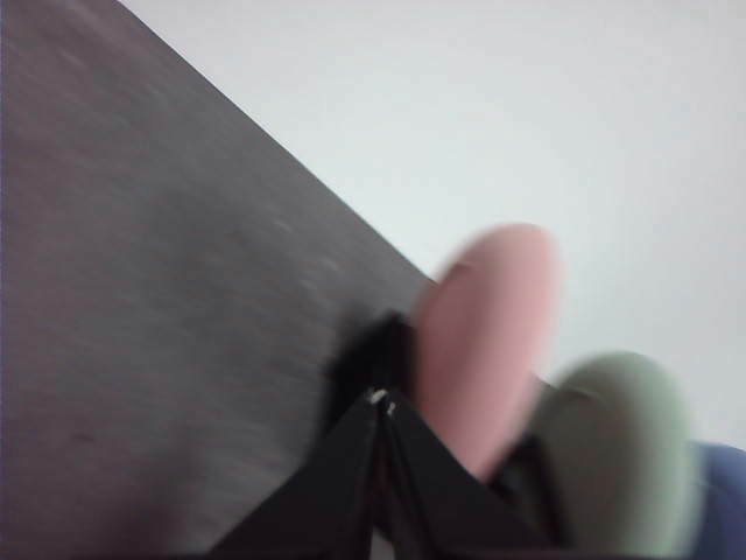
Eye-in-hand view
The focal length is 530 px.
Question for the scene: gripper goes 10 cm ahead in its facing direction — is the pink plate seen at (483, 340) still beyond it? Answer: Yes
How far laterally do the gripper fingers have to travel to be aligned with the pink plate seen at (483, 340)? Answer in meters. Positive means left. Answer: -0.052
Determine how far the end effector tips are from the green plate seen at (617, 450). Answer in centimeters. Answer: 28.6
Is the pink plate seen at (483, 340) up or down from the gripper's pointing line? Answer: down
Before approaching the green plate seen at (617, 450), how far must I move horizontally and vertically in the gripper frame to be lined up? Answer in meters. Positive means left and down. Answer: (-0.154, 0.156)
